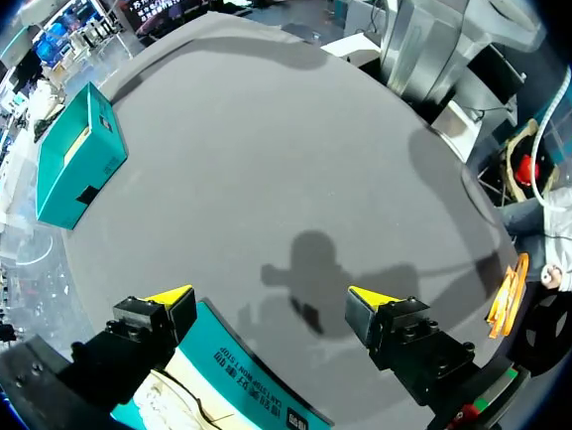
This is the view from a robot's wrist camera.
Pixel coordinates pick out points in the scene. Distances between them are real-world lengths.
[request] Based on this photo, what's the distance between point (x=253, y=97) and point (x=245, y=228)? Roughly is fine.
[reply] approximately 12 inches
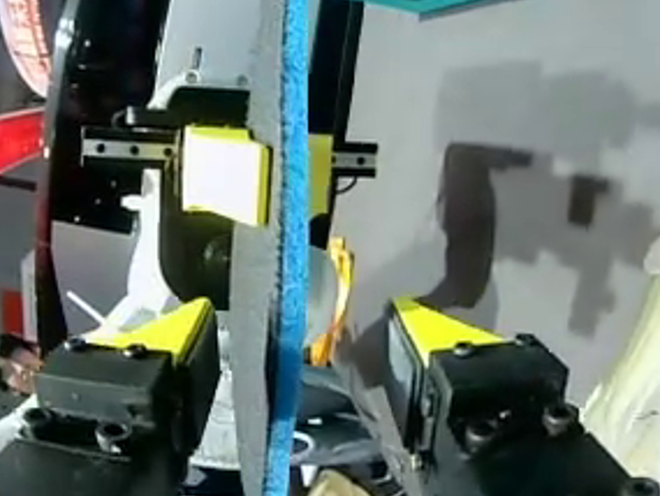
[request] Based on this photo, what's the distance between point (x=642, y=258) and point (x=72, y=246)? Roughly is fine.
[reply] approximately 111 inches
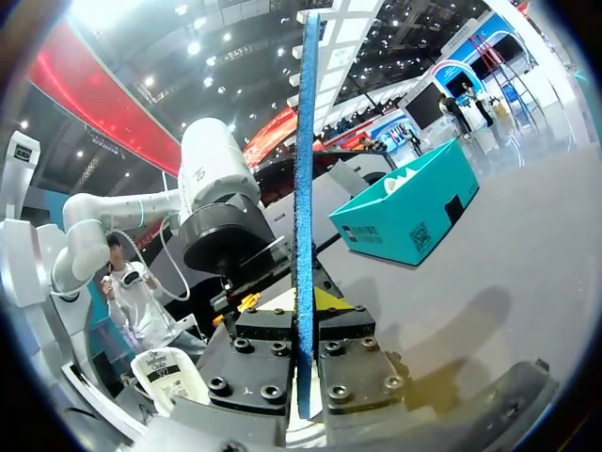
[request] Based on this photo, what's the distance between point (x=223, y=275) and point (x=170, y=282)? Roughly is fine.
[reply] approximately 109 inches
